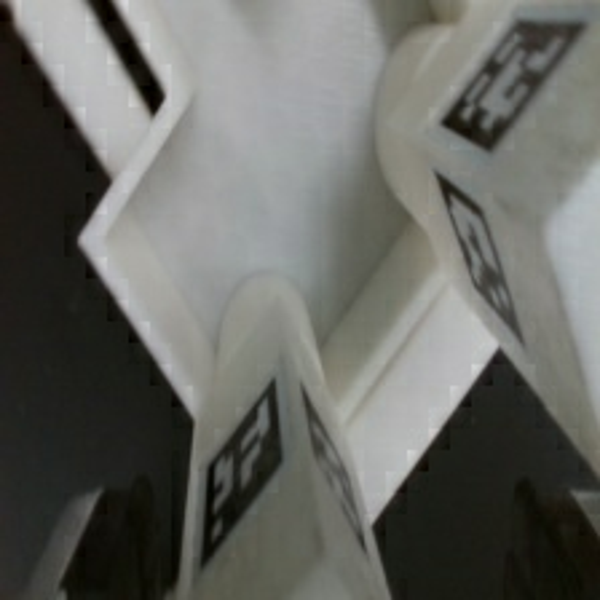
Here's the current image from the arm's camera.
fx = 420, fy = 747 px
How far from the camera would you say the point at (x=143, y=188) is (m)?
0.132 m.
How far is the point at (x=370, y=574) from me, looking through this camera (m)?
0.080 m.
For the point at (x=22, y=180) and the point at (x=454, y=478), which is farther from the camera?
The point at (x=454, y=478).
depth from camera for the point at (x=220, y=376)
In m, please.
0.120 m.
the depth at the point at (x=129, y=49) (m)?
0.124 m.
